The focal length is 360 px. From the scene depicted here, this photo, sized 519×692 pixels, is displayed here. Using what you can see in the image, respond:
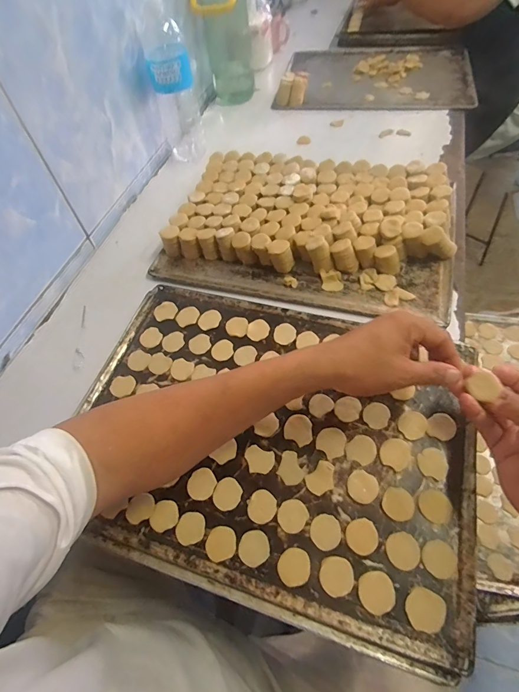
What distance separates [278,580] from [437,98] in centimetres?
101.1

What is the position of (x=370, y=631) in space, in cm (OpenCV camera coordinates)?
(9.6, 24.6, 31.0)

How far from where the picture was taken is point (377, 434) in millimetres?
406

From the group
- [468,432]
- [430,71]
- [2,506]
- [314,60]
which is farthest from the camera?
[314,60]

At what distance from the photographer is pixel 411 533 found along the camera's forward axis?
1.141ft

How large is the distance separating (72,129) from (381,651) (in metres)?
0.747

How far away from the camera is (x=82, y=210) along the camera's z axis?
60.6 centimetres

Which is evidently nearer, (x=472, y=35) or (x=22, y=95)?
(x=22, y=95)

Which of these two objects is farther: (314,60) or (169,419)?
(314,60)

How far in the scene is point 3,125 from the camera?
1.468 ft

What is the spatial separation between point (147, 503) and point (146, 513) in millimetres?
10

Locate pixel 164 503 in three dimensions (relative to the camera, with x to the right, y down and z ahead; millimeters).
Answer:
(-102, 169, 387)

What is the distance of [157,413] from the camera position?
0.319 m

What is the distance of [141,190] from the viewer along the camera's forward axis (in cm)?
73.5

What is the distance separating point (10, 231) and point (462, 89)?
0.978 metres

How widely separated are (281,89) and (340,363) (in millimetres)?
840

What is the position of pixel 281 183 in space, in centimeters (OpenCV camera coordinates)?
(3.8, -28.9, 63.9)

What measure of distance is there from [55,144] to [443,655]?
0.747 m

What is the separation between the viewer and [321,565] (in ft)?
1.126

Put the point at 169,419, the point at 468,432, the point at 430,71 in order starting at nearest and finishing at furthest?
1. the point at 169,419
2. the point at 468,432
3. the point at 430,71

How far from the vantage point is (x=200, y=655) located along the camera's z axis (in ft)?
1.252

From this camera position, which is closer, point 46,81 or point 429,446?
point 429,446

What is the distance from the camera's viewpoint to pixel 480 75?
1012mm
